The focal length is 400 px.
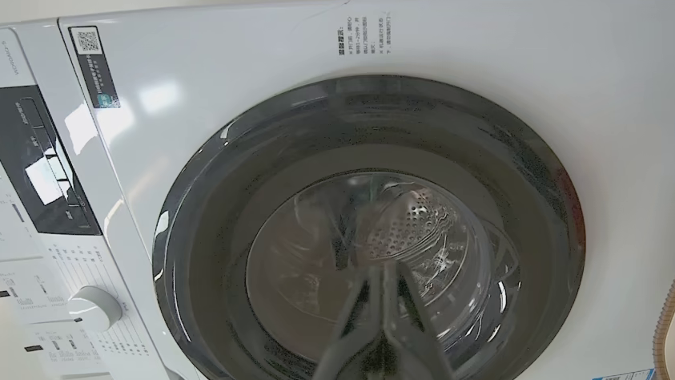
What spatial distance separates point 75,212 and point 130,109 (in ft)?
0.484

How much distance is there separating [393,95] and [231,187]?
17.8 centimetres

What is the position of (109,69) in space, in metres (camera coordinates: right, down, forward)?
(-0.200, -0.106, 0.367)

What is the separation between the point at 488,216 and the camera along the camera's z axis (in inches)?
15.70

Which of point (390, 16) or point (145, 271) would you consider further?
point (145, 271)

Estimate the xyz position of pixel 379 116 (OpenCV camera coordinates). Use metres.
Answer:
(0.038, -0.064, 0.347)

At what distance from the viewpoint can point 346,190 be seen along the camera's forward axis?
44.8 cm

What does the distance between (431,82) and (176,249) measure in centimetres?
30.2

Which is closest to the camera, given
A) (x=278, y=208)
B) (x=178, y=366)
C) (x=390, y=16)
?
(x=390, y=16)

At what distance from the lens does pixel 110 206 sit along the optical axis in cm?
43.1

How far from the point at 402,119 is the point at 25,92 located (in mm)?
354

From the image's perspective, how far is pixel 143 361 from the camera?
53.8 centimetres

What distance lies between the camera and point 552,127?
1.168 feet

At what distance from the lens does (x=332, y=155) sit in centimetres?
37.4

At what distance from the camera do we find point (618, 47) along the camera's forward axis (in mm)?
323

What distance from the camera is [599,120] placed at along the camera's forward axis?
352 millimetres

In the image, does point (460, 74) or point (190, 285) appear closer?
point (460, 74)

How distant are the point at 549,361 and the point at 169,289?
0.500 metres

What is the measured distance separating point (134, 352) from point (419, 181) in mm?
437

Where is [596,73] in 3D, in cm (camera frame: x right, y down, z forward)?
(23.6, -10.7, 33.4)

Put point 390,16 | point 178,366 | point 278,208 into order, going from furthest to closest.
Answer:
point 178,366 → point 278,208 → point 390,16

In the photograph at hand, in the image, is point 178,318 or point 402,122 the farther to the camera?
point 178,318

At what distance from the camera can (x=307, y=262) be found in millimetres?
488
